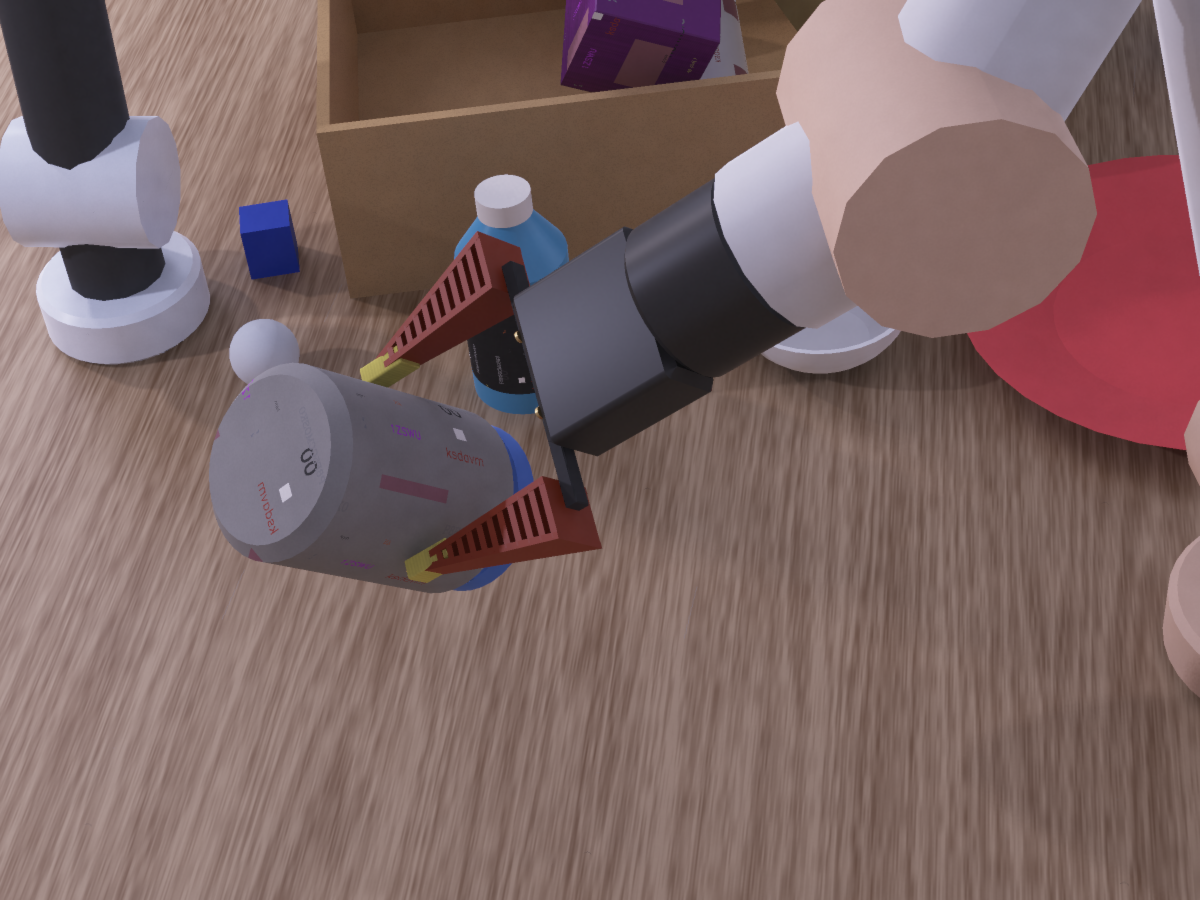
Of the two, the ball at x=262, y=348 and the jar at x=355, y=476, the one nearest the camera is the jar.
Of the block at x=269, y=239 and the spot at x=752, y=157, the one with the larger depth is the block at x=269, y=239.
The depth of the spot at x=313, y=328 is 130 centimetres.
The depth of the spot at x=998, y=516 is 114 centimetres.
